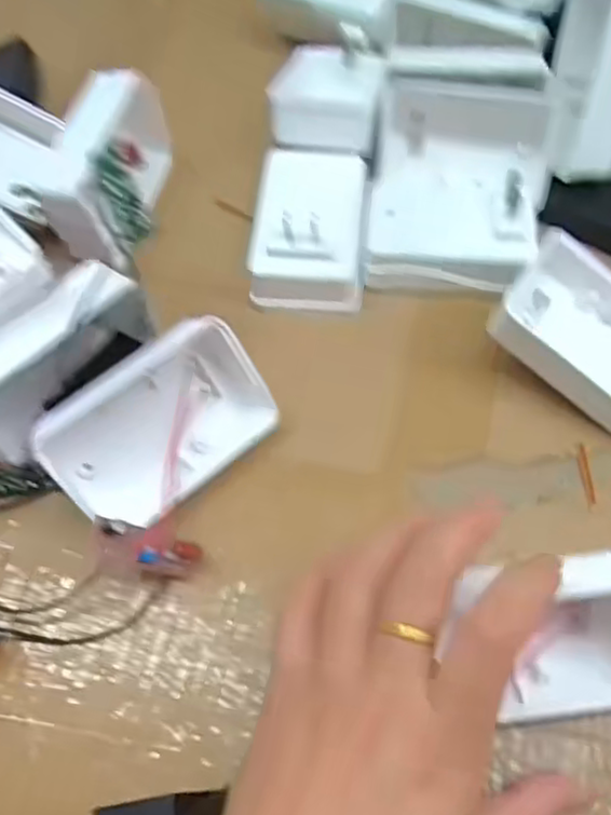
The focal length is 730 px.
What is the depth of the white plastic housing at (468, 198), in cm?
37.5
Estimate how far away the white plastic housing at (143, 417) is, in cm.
30.5
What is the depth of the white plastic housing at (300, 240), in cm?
36.7
